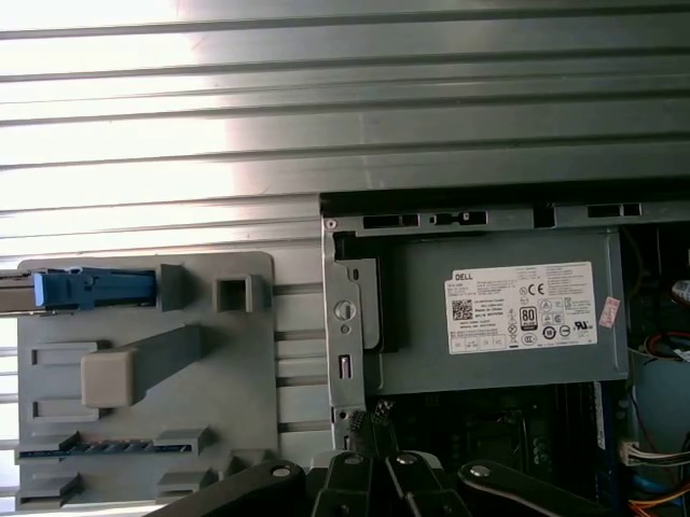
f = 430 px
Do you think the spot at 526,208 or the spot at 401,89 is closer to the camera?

the spot at 526,208

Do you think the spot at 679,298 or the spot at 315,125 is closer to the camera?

the spot at 679,298

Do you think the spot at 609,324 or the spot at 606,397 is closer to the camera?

the spot at 609,324

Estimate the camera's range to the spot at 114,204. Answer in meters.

0.368 meters

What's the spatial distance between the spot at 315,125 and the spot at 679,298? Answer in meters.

0.314 meters

